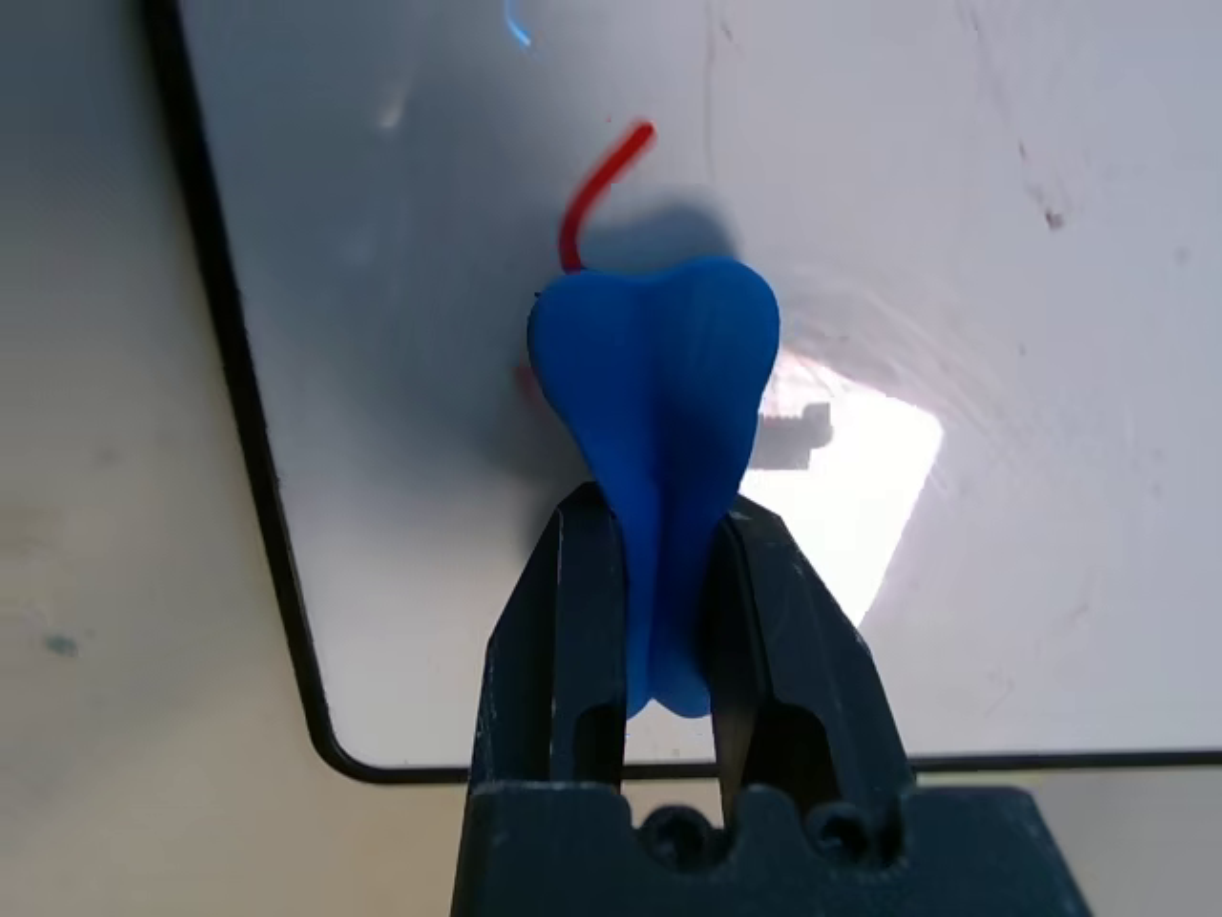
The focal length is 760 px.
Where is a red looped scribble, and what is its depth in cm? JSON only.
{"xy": [638, 138], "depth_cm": 11.1}
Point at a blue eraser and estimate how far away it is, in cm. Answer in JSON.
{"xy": [652, 363], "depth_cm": 10.3}
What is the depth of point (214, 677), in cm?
14.1
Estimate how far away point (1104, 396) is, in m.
0.129
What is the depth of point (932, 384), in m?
0.127
